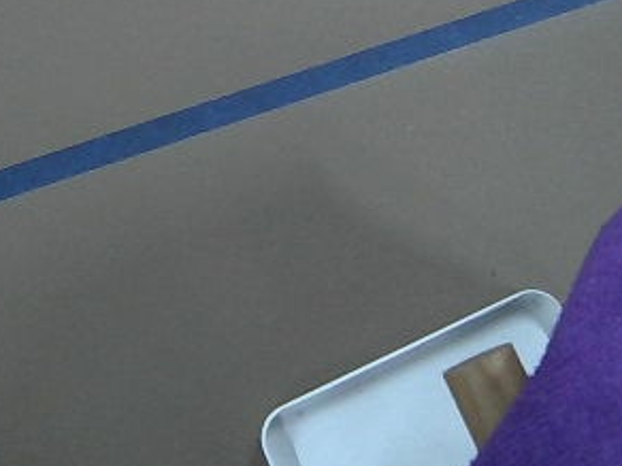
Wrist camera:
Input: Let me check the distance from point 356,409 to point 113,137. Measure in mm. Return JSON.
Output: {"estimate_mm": 118}
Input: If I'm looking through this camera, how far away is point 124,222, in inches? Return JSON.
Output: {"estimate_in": 12.7}
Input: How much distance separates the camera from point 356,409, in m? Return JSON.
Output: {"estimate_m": 0.323}
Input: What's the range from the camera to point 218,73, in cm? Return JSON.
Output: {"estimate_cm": 33.5}
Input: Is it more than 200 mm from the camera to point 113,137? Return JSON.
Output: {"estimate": true}
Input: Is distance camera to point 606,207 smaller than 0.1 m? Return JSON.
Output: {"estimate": false}
